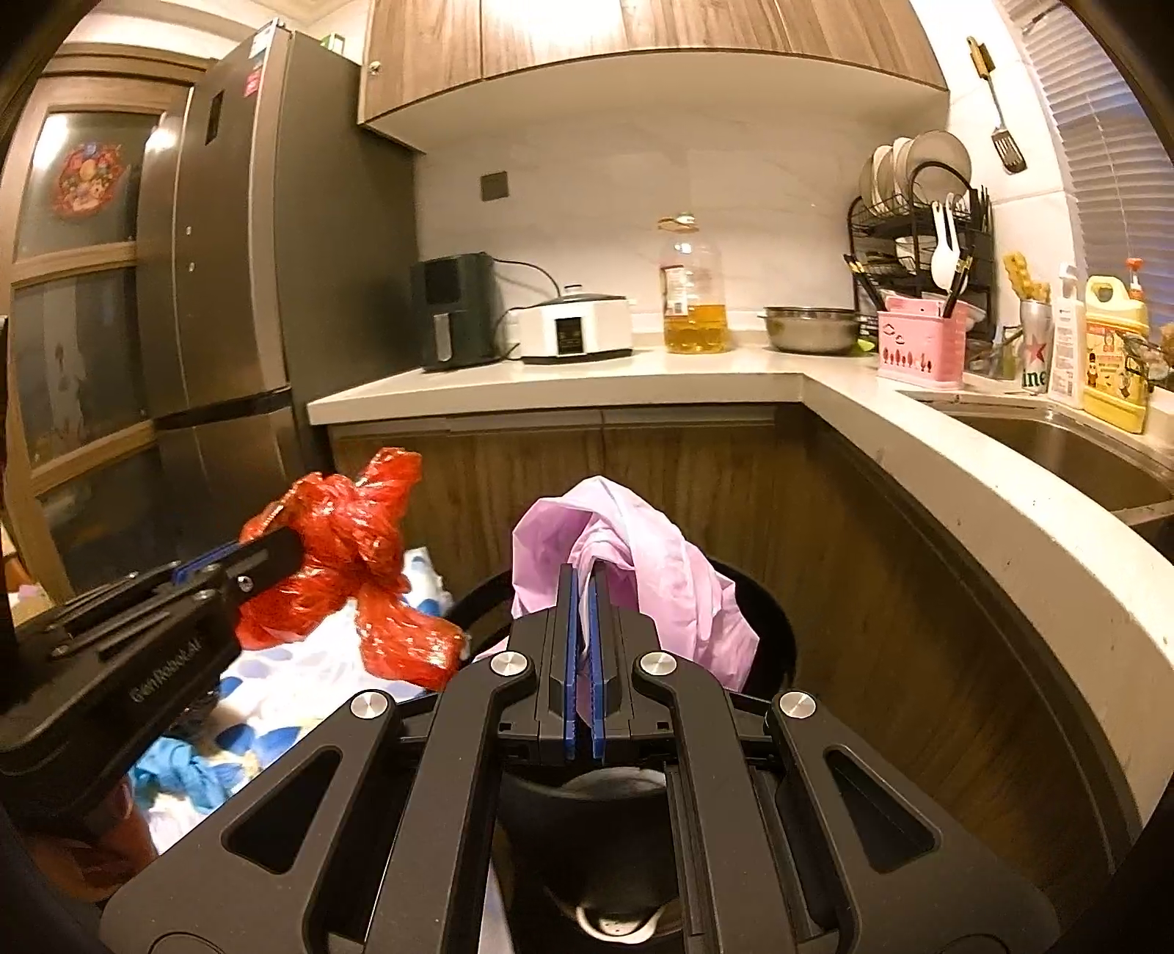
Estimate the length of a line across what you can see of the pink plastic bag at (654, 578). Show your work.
True span ≈ 7.7 cm
Endpoints: (513, 532), (737, 606)
Apparent span = √((737 − 513)² + (606 − 532)²) = 236 px
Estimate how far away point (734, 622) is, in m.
0.131
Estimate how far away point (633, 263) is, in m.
1.142
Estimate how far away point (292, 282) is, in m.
0.748
